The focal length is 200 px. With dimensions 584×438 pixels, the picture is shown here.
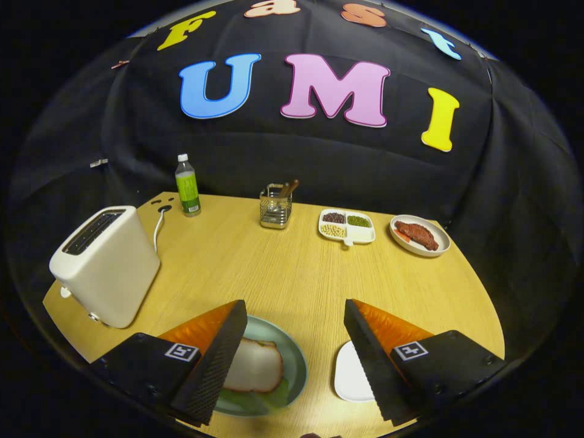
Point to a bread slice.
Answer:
(257, 364)

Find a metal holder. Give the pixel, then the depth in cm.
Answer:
(277, 207), 51.3 cm

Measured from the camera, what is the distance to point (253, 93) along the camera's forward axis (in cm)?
52.5

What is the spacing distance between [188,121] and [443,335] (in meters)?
0.847

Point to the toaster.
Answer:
(107,267)

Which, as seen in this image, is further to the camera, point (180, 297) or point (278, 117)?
point (278, 117)

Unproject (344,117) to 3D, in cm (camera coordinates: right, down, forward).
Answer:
(16.4, -37.4, 54.7)

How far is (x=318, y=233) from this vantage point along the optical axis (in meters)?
0.519

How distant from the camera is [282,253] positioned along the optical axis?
440mm

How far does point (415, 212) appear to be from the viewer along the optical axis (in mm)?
698

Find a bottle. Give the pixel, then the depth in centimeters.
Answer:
(187, 193), 52.9 centimeters

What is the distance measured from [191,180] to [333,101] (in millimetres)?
516

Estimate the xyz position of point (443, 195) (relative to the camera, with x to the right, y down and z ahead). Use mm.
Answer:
(618, -119, 644)

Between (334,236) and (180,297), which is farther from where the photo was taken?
(334,236)

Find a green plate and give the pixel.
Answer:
(294,359)

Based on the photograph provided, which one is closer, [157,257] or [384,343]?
[384,343]

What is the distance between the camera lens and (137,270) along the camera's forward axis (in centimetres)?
25.8

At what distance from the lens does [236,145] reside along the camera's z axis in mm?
631

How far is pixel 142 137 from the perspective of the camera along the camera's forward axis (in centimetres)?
61.2

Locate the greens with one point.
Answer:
(253, 399)

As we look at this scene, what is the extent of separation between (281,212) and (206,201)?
31.1cm

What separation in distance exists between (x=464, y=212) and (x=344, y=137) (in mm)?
667

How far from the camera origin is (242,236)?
488 millimetres
